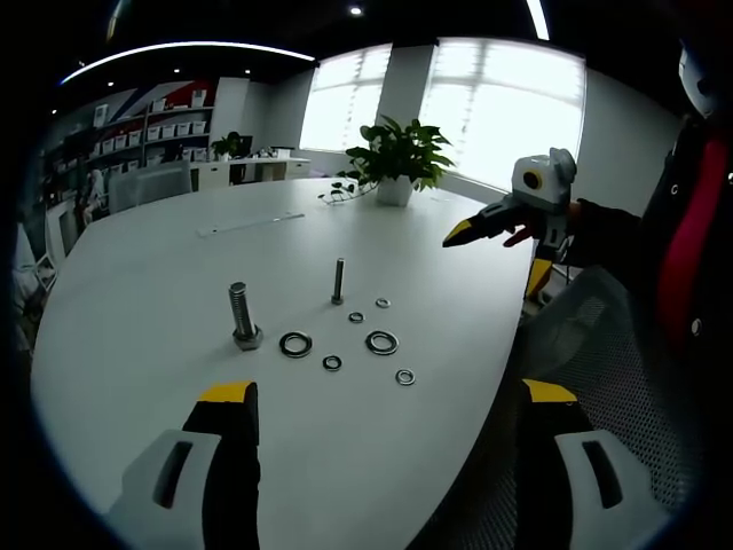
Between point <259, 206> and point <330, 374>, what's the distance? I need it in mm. 632
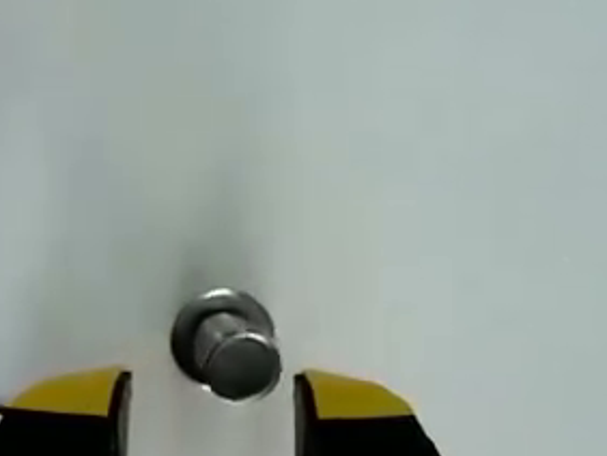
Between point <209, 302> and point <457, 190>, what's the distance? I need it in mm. 117
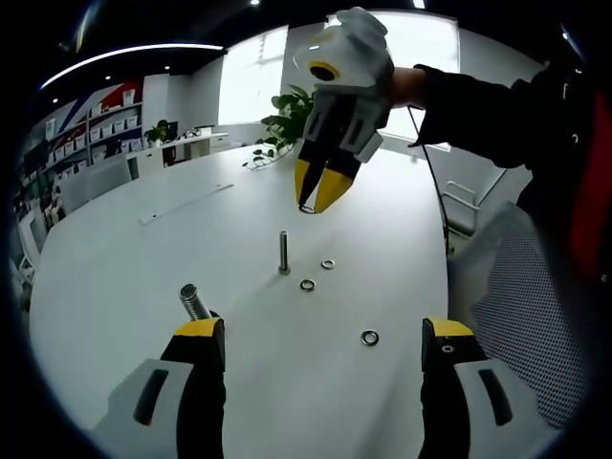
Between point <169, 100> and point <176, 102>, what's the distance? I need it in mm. 229
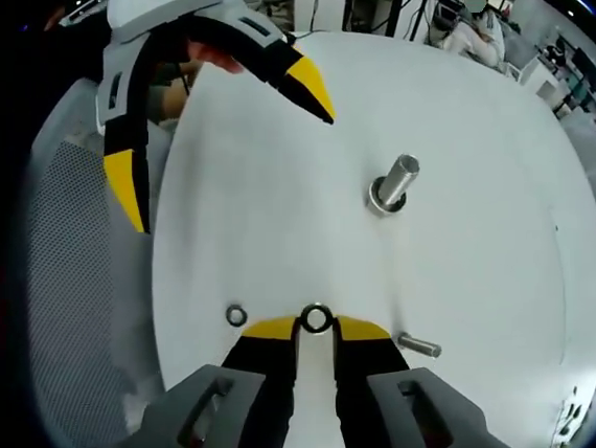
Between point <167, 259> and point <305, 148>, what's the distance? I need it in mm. 178
